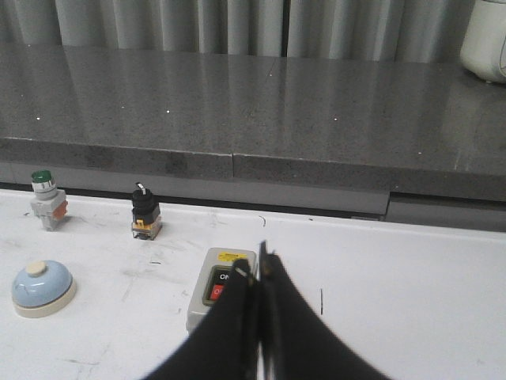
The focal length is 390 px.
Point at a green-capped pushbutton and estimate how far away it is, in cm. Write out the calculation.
Location: (41, 176)
Edge pixels: (32, 176), (51, 176)
Apparent size = 51 - 32 = 19 px
Physical size ≈ 2.4 cm
Depth = focal length × physical size / apparent size = 390 × 2.4 / 19 = 49.3 cm
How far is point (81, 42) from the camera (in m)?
1.170
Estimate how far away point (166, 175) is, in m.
0.578
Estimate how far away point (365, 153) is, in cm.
55.2
